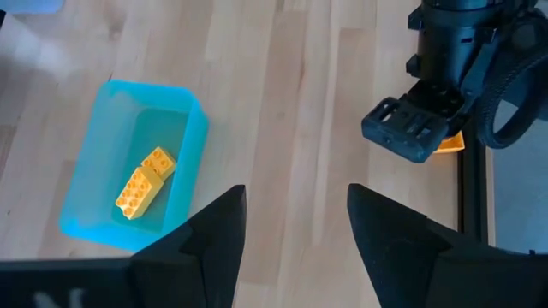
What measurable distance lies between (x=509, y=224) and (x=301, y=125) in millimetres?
1074

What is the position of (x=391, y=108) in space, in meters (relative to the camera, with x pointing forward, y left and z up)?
(0.223, -0.097, 0.036)

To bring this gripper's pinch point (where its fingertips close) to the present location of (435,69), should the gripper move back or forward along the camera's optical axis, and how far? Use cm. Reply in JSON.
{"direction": "forward", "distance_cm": 10.5}

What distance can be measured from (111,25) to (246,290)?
1.460ft

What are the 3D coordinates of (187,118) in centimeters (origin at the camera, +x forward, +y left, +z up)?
(38.3, 11.6, 4.8)

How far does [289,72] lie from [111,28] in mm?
300

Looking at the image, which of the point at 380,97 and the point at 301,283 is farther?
the point at 380,97

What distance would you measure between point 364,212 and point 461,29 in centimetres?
16.8

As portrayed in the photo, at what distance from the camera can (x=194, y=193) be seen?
362mm

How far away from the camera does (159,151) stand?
0.358m

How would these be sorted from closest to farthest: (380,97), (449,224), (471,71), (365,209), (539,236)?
(365,209) → (471,71) → (449,224) → (380,97) → (539,236)

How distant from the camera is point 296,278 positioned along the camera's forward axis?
32.2 cm

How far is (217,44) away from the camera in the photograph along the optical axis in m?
0.402

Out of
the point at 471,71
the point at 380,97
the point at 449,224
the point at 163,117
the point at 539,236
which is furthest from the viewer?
the point at 539,236

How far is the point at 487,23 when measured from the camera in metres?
0.179

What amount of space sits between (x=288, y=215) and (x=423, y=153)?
17.7 centimetres

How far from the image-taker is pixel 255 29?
1.303 feet

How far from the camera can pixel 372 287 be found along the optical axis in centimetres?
30.8

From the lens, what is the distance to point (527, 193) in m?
1.002

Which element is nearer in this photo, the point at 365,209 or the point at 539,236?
the point at 365,209

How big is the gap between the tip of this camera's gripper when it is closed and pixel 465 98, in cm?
18.7

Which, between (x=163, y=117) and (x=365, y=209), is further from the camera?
(x=163, y=117)

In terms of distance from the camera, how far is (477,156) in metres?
0.307

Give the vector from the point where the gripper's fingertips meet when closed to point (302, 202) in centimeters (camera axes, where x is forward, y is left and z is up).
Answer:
(22.9, -2.8, -4.1)

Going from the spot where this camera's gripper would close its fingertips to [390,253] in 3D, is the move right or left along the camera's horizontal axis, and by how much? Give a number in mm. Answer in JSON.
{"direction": "right", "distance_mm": 23}

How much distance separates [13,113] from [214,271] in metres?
0.547

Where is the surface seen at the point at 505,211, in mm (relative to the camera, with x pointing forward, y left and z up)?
(1001, -853, -213)
